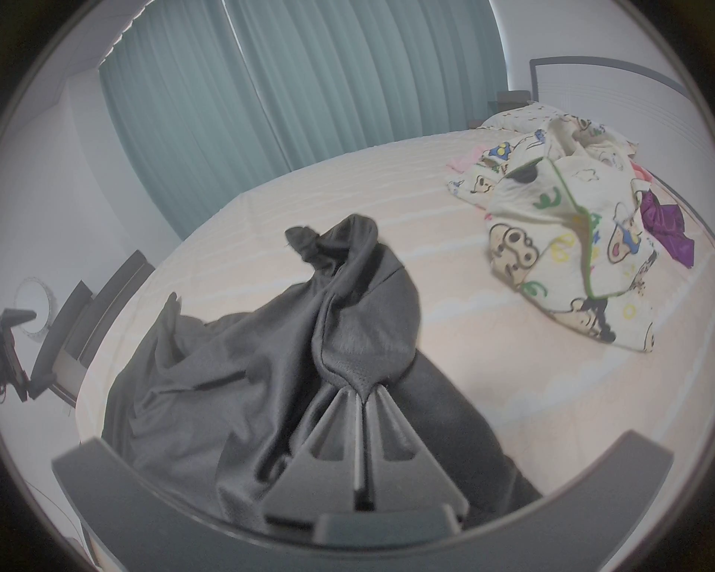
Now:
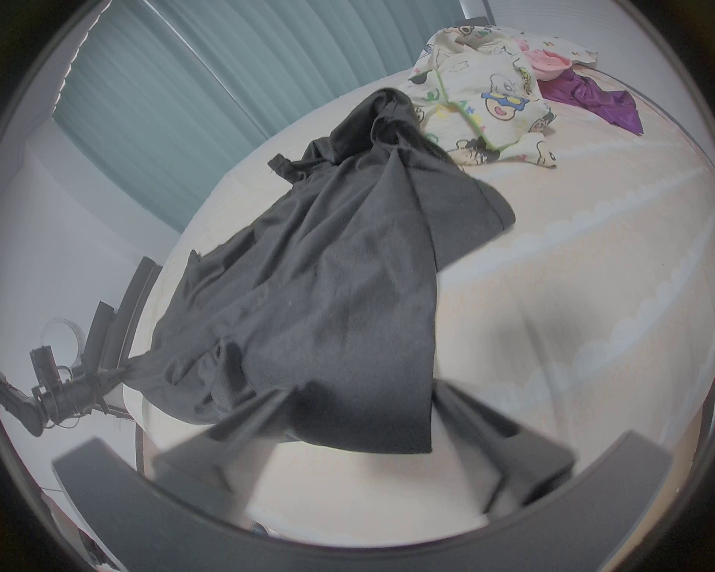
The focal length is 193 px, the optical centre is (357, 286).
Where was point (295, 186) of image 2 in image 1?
[318, 276]
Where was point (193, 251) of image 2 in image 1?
[174, 294]
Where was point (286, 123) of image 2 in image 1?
[313, 159]
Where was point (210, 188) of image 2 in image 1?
[222, 202]
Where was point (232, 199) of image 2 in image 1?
[235, 238]
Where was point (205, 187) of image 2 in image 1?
[217, 199]
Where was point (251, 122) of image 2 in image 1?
[279, 148]
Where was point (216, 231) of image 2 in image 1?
[205, 281]
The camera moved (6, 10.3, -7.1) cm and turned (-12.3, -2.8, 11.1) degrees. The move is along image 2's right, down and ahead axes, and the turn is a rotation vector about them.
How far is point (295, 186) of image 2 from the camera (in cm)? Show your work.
Same point in image 1: (318, 276)
Lens distortion: too large to triangulate
Depth by eye: about 25.3 cm
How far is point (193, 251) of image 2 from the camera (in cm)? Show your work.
Same point in image 1: (174, 294)
Lens distortion: too large to triangulate
Depth by eye: about 37.5 cm
